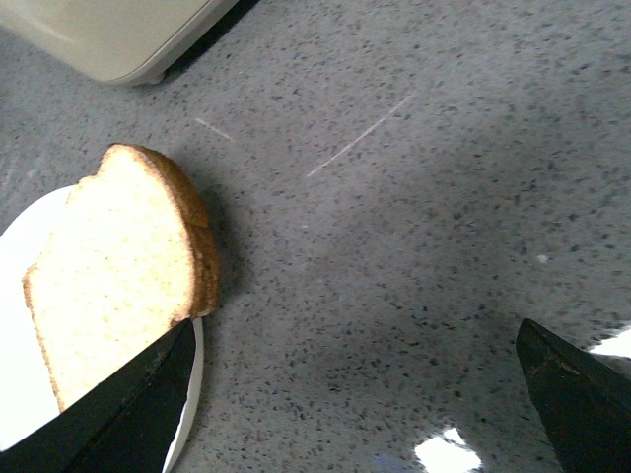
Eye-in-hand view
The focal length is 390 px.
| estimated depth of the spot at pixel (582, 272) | 12.8 cm |
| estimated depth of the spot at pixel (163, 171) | 16.3 cm |
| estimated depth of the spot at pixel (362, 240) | 16.2 cm |
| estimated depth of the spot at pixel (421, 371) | 14.4 cm |
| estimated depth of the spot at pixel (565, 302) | 12.8 cm |
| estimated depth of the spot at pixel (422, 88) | 16.0 cm |
